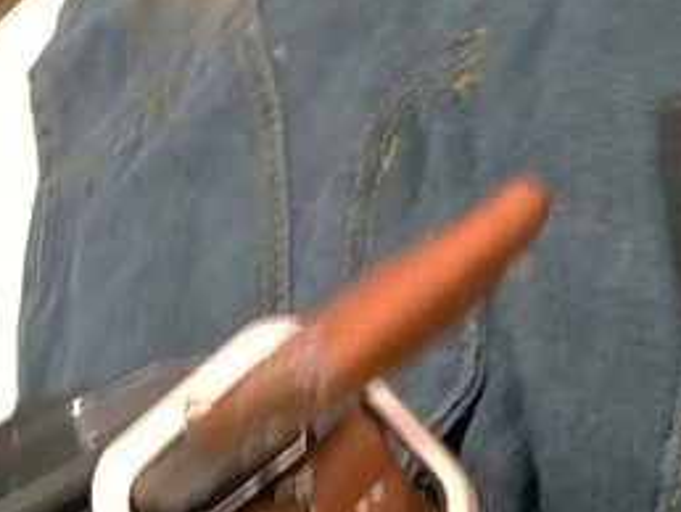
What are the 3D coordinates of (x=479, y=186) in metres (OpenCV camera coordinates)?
(0.030, -0.016, 0.230)

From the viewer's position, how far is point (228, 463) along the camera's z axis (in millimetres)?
128

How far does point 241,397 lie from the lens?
0.374 ft

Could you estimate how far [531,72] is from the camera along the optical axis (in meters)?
0.227

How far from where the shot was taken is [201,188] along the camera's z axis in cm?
33.1

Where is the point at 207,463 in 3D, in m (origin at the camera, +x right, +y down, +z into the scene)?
(-0.016, 0.024, 0.126)

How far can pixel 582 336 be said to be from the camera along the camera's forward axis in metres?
0.195

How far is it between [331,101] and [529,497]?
0.438 ft

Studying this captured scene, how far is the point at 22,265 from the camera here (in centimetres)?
43.2

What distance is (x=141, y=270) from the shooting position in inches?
13.67

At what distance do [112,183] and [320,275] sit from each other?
0.146 meters

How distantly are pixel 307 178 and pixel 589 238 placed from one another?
0.345 ft

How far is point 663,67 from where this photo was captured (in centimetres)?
20.0

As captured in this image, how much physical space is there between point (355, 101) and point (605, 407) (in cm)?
12.3

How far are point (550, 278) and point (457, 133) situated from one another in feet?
0.167

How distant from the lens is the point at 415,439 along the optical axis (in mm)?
156

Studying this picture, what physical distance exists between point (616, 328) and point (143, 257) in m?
0.195

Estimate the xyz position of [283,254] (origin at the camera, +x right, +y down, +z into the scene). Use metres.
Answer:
(-0.016, -0.001, 0.285)
